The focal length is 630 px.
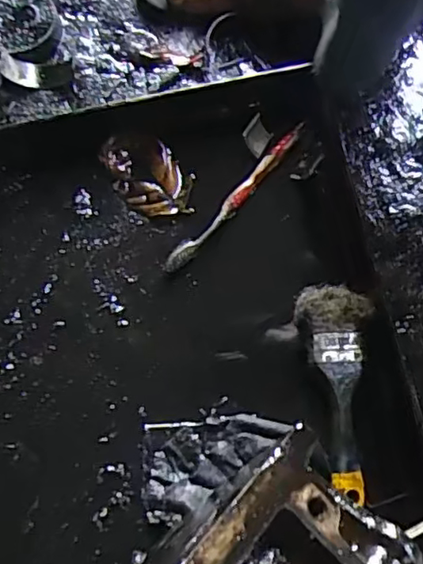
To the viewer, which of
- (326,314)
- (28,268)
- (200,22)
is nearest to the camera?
(326,314)

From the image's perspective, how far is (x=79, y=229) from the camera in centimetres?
50.6

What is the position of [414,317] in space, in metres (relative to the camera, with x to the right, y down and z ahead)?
(0.161, 0.028, 0.493)

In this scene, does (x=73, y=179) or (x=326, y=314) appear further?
(x=73, y=179)

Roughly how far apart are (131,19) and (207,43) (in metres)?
0.08

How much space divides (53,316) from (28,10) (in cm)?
29.6

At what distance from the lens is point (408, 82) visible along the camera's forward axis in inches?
21.20

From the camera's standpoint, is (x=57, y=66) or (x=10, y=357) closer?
(x=10, y=357)

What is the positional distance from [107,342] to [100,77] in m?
0.24

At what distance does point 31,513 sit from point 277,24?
440mm

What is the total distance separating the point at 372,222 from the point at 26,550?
0.36m

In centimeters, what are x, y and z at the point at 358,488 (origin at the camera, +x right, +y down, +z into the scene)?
(10.3, 14.5, 44.7)

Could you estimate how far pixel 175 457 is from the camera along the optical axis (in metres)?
0.47

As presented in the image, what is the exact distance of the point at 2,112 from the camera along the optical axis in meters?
0.54

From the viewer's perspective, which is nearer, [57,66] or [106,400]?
[106,400]

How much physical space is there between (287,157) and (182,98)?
9.9cm

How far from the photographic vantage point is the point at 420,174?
0.52 metres

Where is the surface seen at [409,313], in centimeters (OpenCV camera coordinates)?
(15.7, 2.5, 49.4)

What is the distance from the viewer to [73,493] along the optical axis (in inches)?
18.38

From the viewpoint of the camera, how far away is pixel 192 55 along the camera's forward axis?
0.55 metres

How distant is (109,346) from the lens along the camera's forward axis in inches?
19.12

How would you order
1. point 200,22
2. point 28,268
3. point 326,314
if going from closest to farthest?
point 326,314
point 28,268
point 200,22

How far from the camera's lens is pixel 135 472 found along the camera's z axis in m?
0.47
